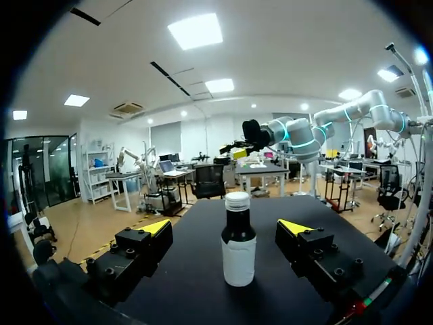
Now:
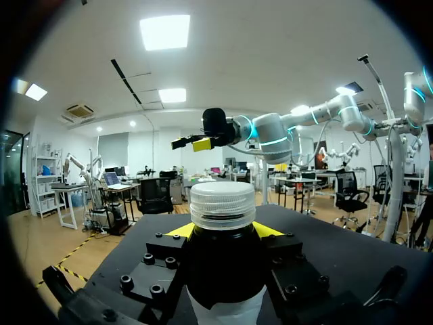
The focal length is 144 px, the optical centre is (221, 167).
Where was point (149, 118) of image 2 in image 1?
[199, 108]
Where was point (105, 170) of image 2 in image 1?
[160, 158]
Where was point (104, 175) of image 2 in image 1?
[159, 163]
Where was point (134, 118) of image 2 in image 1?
[185, 108]
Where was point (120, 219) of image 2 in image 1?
[174, 202]
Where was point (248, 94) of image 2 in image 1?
[294, 80]
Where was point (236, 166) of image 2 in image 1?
[288, 151]
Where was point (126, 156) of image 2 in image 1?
[180, 143]
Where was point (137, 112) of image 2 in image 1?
[186, 103]
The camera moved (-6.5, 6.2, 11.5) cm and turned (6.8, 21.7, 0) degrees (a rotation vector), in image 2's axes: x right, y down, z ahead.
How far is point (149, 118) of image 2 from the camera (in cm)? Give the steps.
Same point in image 1: (199, 108)
Lens distortion: too large to triangulate
Estimated depth ≈ 311.2 cm
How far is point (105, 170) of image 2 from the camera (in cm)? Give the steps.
Same point in image 1: (160, 158)
Lens distortion: too large to triangulate
Estimated depth ≈ 333.4 cm
